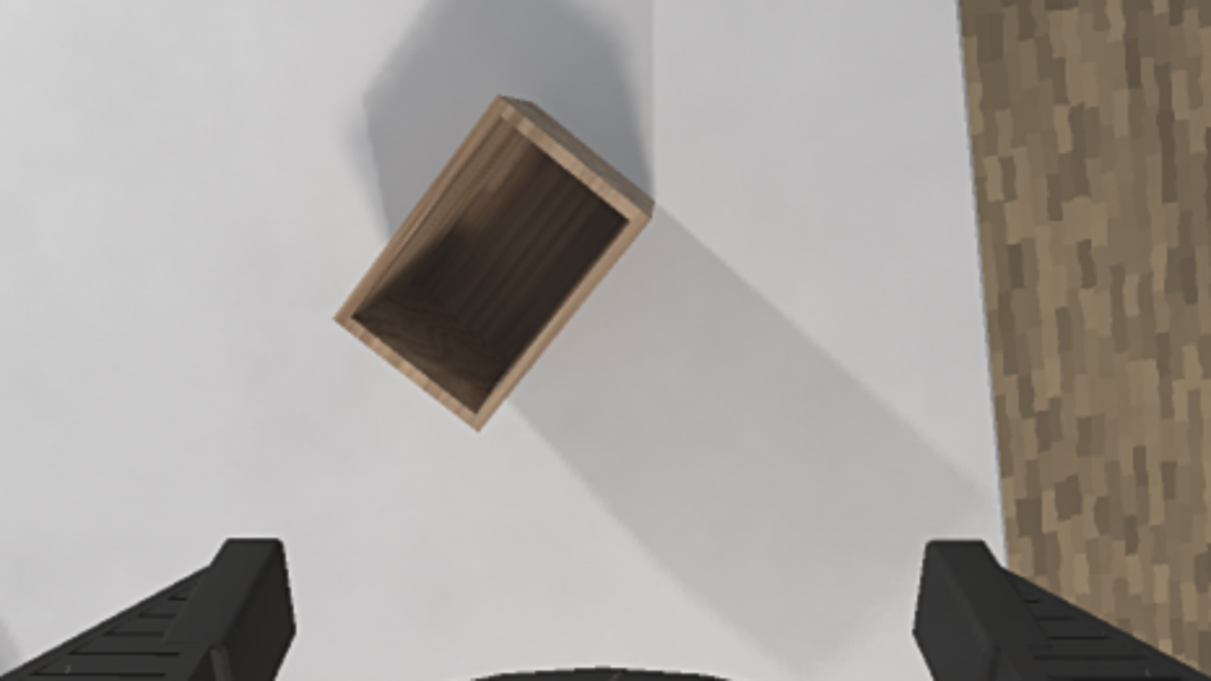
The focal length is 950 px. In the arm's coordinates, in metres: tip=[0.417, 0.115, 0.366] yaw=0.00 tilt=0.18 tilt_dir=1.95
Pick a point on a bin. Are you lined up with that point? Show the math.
Bin: pixel (495, 258)
Going straight down, the gripper lands at: (649, 264)
Offset right in the image ≈ -0.065 m
Offset up in the image ≈ 0.002 m
Image right, in the arm's axes = (cos(yaw), sin(yaw)) = (cos(0.00), sin(0.00)) = (1.000, 0.000)
Image up, in the arm's axes = (-sin(yaw), cos(yaw)) = (0.000, 1.000)
Move = offset right · image right + offset up · image up = -0.065 · (1.000, 0.000) + 0.002 · (0.000, 1.000) = (-0.065, 0.002) m
Target = tip + move = (0.417, 0.115) + (-0.065, 0.002) = (0.352, 0.117) m
Length of the move = √((-0.065)² + 0.002²) = 0.065 m
Lined up (within 0.02 m)? 0.065 ≥ 0.02, so no
